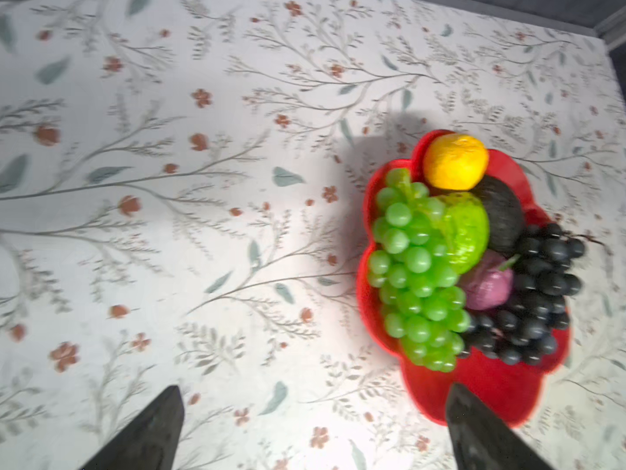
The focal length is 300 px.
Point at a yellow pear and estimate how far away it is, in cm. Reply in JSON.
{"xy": [455, 160], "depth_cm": 25.9}
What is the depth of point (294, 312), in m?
0.258
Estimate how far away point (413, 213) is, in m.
0.224
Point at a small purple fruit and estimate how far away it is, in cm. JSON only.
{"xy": [488, 283], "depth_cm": 27.2}
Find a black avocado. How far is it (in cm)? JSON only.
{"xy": [502, 217], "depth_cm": 28.5}
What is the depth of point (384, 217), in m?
0.231
